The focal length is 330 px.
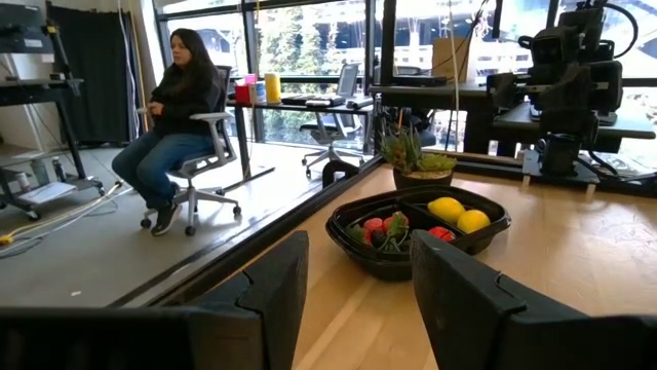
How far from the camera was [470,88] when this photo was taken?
3.291ft

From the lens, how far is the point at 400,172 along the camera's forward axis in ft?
1.893

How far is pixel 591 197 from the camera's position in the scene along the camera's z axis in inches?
23.75

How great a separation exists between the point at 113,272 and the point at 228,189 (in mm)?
1242

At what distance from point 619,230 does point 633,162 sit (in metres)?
0.284

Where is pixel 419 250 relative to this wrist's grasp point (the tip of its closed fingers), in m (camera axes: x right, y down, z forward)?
(0.015, -0.001, -0.015)

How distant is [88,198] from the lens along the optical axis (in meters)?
2.852

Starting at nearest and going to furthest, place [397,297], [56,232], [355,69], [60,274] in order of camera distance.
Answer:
1. [397,297]
2. [60,274]
3. [56,232]
4. [355,69]

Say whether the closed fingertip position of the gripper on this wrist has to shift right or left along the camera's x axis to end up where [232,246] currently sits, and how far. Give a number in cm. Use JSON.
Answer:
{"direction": "left", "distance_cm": 14.2}

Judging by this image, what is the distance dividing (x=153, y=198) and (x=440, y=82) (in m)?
1.959

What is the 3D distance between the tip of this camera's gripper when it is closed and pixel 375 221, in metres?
0.361

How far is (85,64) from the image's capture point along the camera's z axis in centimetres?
336.5

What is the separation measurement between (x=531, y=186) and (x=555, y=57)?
0.251 meters

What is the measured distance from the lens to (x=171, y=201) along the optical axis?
226.5cm

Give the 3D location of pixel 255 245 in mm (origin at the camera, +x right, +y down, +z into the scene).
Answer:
(-104, 77, 452)

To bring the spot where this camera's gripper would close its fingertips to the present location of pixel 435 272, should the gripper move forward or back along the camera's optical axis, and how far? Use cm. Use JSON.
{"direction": "back", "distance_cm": 2.6}

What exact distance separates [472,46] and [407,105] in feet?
1.046

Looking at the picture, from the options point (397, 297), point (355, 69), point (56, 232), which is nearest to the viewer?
point (397, 297)

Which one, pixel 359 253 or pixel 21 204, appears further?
pixel 21 204

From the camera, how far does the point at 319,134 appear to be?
3152mm

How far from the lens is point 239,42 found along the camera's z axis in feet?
11.969

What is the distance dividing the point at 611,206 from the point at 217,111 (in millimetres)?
2091

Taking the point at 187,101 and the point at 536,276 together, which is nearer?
the point at 536,276

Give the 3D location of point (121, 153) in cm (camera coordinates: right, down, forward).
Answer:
(-138.2, -22.9, 216.7)

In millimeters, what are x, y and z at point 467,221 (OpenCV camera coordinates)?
(186, 45, 455)

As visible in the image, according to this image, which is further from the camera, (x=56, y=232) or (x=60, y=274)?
(x=56, y=232)

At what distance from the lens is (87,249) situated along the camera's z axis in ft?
6.885
